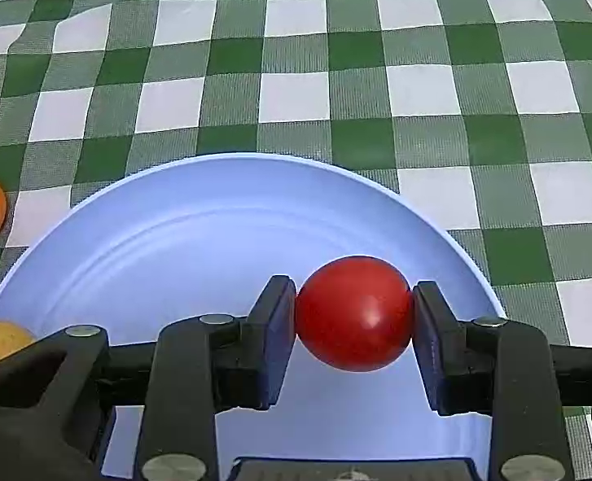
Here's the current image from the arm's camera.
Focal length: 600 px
Depth reading at the spot at pixel <414, 51>? Tell me briefly. About 29cm.
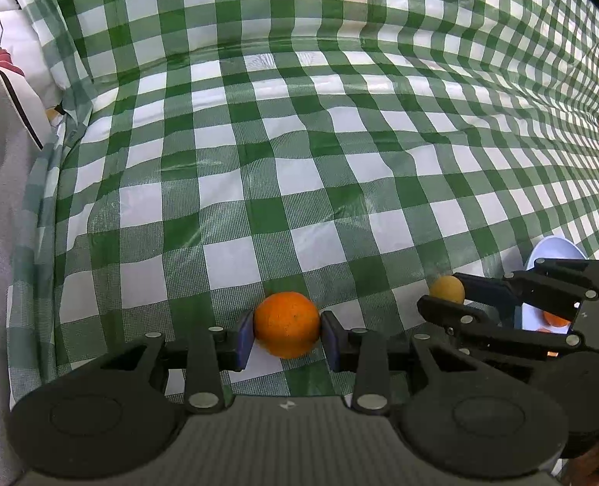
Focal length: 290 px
Depth reading at the spot at pixel <242, 201>? Tell me briefly. About 20cm.
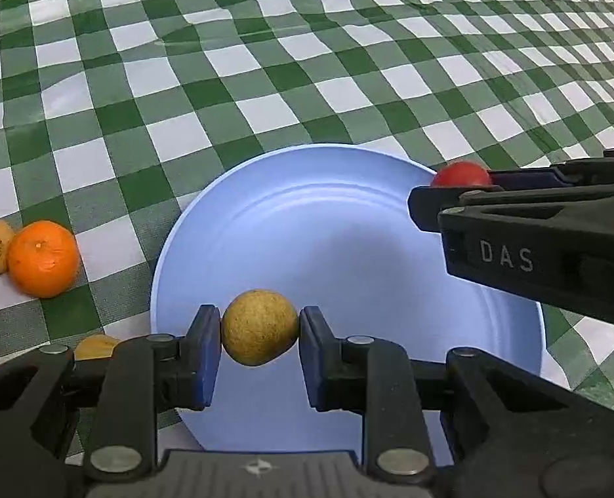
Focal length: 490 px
Depth reading at the spot at pixel <595, 344>? Tell me briefly. About 27cm.
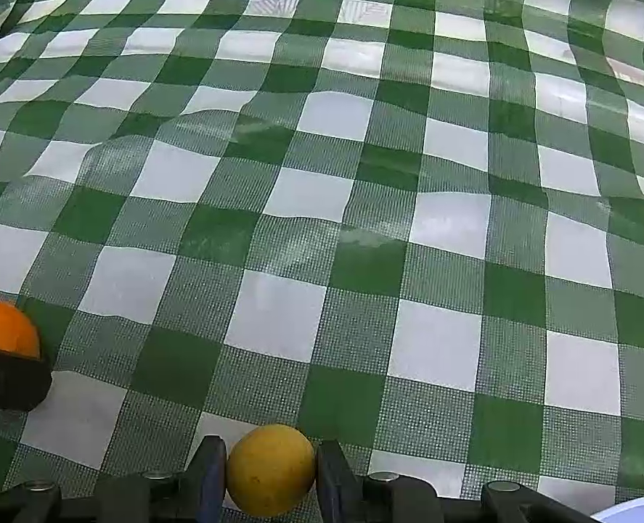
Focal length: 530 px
Depth reading at the spot at pixel <497, 69>? Tell me briefly. About 29cm.
